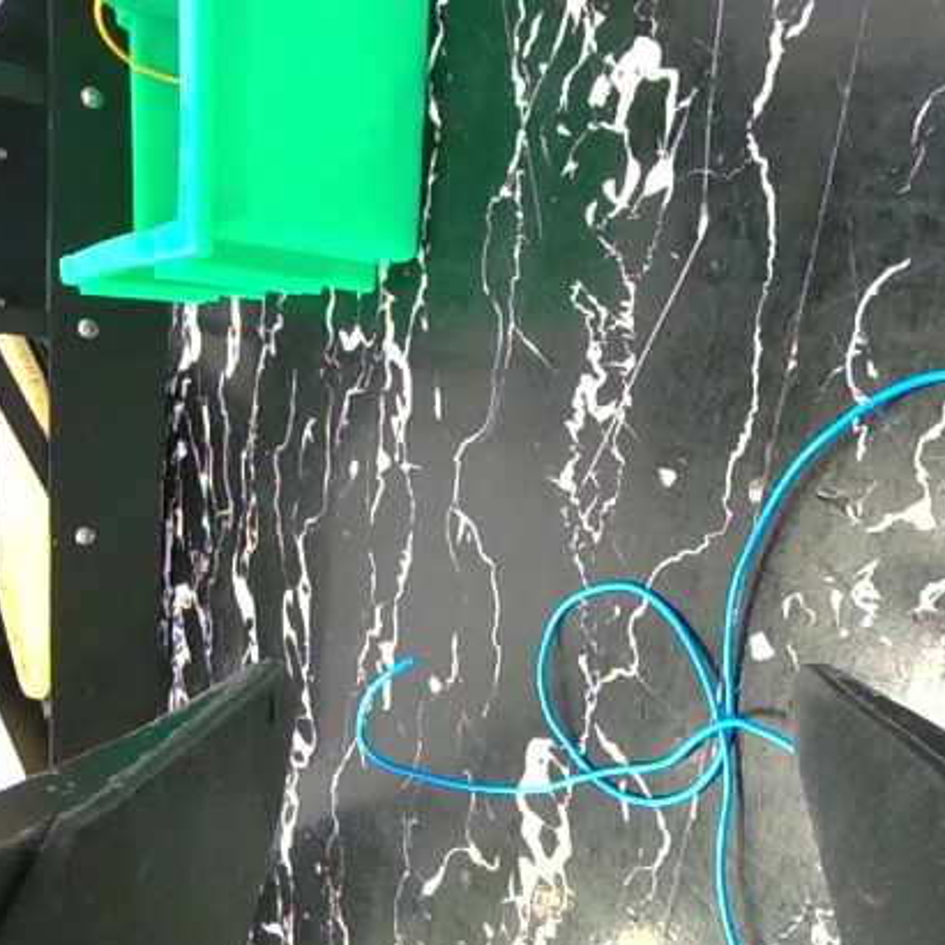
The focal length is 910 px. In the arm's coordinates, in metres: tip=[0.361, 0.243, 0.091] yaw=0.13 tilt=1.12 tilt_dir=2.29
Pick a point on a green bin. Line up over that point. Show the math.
Green bin: at (277, 162)
Spot straight below the gripper: (805, 642)
Error right in the image ~ -0.132 m
Error up in the image ~ 0.131 m
Image right, in the arm's axes = (cos(yaw), sin(yaw)) = (cos(0.13), sin(0.13)) = (0.992, 0.130)
Image up, in the arm's axes = (-sin(yaw), cos(yaw)) = (-0.130, 0.992)
Move = error right * image right + error up * image up = -0.132 * (0.992, 0.130) + 0.131 * (-0.130, 0.992) = (-0.148, 0.113) m
Target = tip + move = (0.361, 0.243) + (-0.148, 0.113) = (0.213, 0.356) m
Length of the move = sqrt((-0.148)**2 + 0.113**2) = 0.186 m
Lined up to begin with (within 0.02 m)? 0.186 >= 0.02, so no
